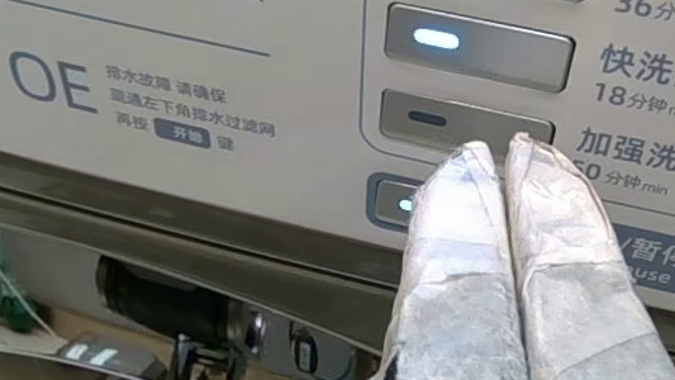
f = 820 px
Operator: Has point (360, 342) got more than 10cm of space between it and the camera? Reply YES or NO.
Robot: YES
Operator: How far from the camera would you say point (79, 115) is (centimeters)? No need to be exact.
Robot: Somewhere near 16cm.
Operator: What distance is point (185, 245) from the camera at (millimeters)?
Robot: Depth: 182mm.
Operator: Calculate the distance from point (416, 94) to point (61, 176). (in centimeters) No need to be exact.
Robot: Roughly 8cm in a straight line.
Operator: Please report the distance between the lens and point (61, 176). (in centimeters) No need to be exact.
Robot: That's 18cm.
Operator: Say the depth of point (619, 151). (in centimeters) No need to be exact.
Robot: 13cm, roughly.
